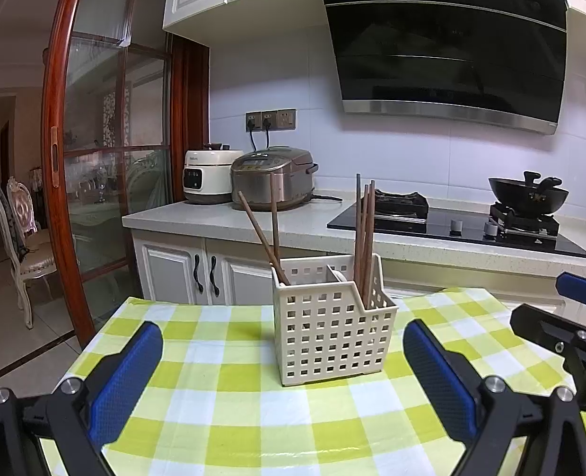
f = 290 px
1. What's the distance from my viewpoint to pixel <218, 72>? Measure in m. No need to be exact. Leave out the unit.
1.32
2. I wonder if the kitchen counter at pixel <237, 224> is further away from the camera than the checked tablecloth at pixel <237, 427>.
yep
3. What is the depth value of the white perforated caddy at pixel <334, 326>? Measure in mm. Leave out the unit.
322
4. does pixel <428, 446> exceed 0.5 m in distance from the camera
nope
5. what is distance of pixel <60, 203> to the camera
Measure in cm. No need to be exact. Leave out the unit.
80
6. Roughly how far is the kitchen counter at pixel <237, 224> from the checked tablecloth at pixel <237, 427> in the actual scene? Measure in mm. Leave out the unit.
613
